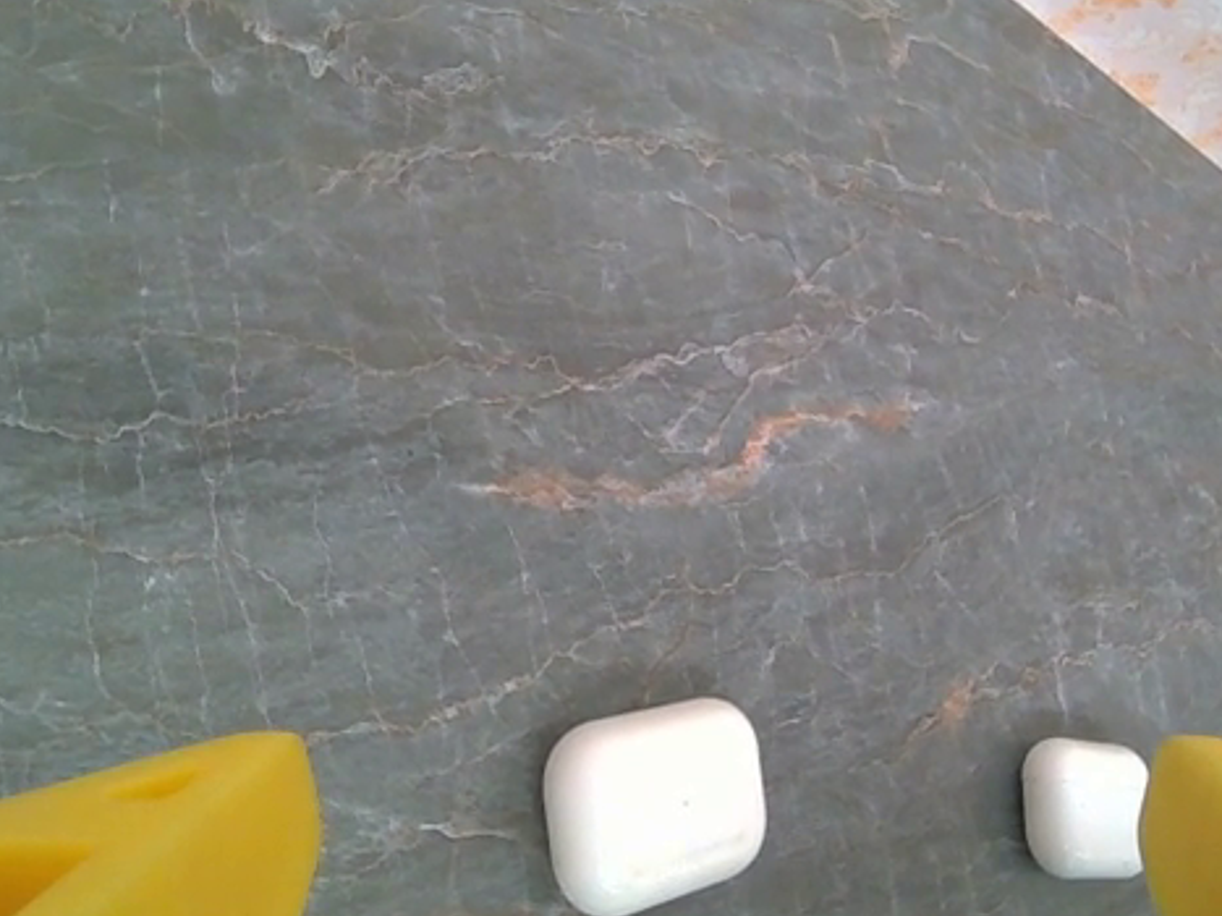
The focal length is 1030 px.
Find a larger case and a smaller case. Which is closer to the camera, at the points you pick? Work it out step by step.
Larger case: at (655, 807), depth ≈ 24.3 cm
Smaller case: at (1087, 807), depth ≈ 34.2 cm
Comparison: 24.3 < 34.2
Answer: larger case
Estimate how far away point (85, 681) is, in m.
0.197
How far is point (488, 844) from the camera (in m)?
0.236
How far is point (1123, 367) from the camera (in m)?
0.473
